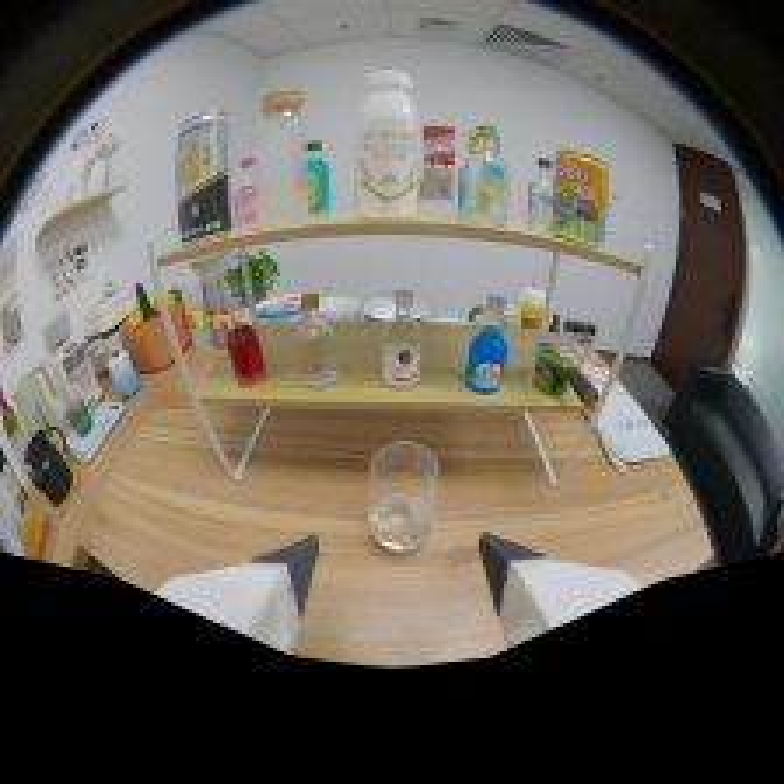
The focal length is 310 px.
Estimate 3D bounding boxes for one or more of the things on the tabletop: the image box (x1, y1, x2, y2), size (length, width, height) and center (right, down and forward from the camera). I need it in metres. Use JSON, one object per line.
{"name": "clear drinking glass", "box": [368, 441, 438, 553], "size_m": [0.069, 0.063, 0.135], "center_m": [0.010, 0.123, 0.303]}

